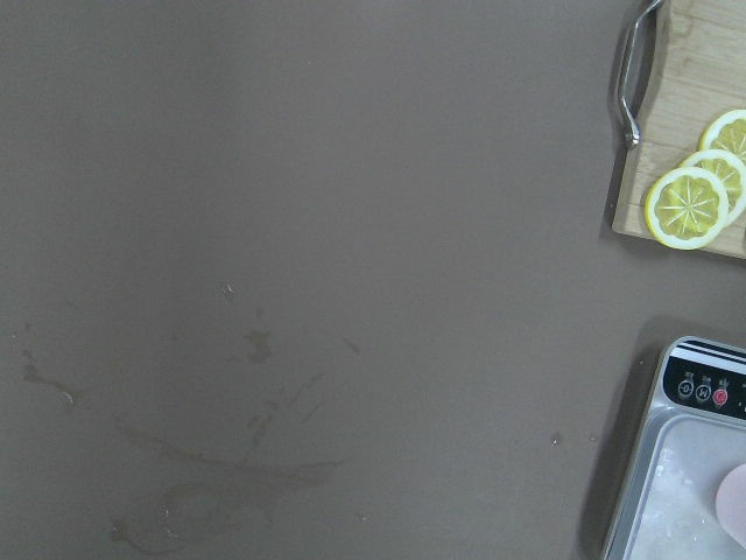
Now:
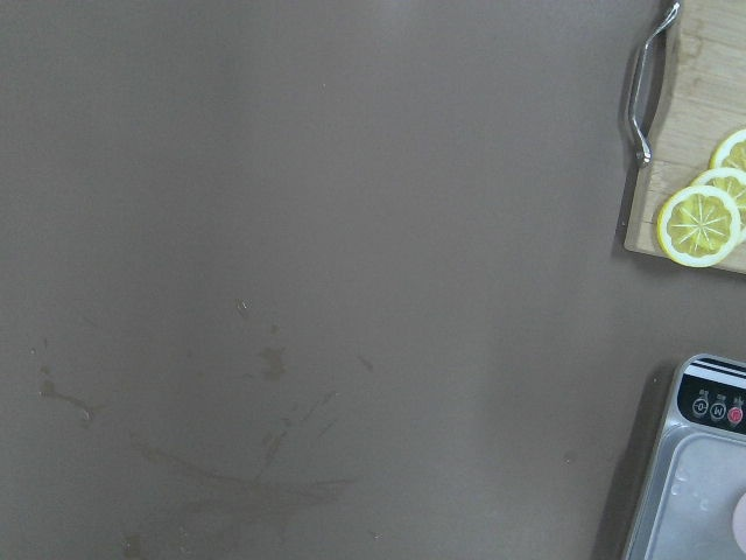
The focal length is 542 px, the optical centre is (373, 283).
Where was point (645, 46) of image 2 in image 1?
[635, 25]
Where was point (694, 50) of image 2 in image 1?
[684, 30]
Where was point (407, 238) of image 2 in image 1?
[394, 220]
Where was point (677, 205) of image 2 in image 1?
[665, 187]
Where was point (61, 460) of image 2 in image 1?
[44, 444]
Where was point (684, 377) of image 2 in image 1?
[670, 359]
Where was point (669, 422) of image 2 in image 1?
[655, 404]
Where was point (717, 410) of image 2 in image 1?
[702, 391]
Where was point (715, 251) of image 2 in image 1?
[702, 233]
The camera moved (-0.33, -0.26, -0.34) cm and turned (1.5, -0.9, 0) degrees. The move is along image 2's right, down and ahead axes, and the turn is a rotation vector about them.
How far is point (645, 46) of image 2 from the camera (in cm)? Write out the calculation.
Same point in image 1: (635, 25)
Lens distortion: small
Corrected for the turn = (635, 25) rotated by (-1.5, 0.9, 0) degrees = (642, 40)
Shift in y = 40 - 46 = -6 px, too small to triangulate
Depth: about 38.7 cm
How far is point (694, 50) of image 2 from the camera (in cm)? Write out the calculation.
Same point in image 1: (684, 30)
Lens distortion: small
Corrected for the turn = (684, 30) rotated by (-1.5, 0.9, 0) degrees = (692, 45)
Shift in y = 45 - 50 = -5 px, too small to triangulate
Depth: about 37.6 cm
